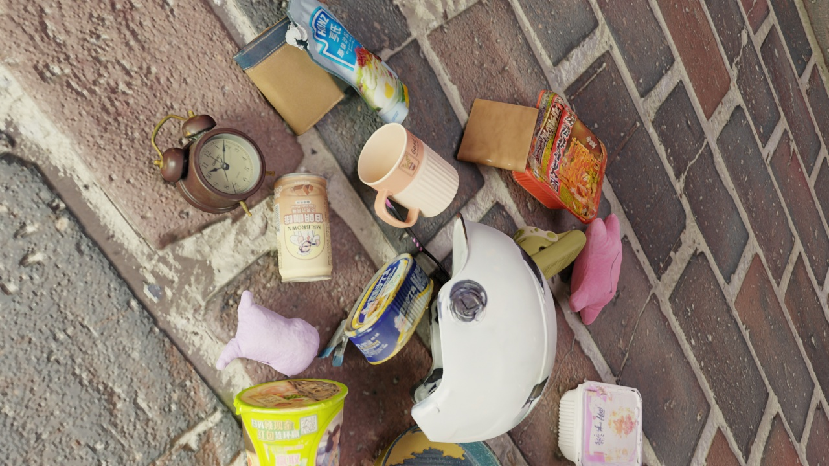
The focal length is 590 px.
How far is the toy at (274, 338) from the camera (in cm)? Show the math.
Edges: (237, 323), (317, 353)
Actual span ≈ 9.1 cm
Span in the image = sqrt((317 - 237)^2 + (353 - 323)^2) = 85 px
Distance = focal length * actual span / span in the image = 590 * 9.1 / 85 = 63.2 cm
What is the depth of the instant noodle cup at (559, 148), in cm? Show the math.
Edges: (571, 109), (540, 202)
Actual span ≈ 16.0 cm
Span in the image = sqrt((571 - 540)^2 + (202 - 109)^2) = 98 px
Distance = focal length * actual span / span in the image = 590 * 16.0 / 98 = 96.3 cm
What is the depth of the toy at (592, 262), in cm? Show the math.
Edges: (608, 215), (587, 325)
Actual span ≈ 18.7 cm
Span in the image = sqrt((608 - 587)^2 + (325 - 215)^2) = 112 px
Distance = focal length * actual span / span in the image = 590 * 18.7 / 112 = 98.5 cm
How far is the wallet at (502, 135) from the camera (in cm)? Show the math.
Edges: (465, 127), (531, 141)
Actual span ≈ 10.1 cm
Span in the image = sqrt((531 - 465)^2 + (141 - 127)^2) = 67 px
Distance = focal length * actual span / span in the image = 590 * 10.1 / 67 = 88.9 cm
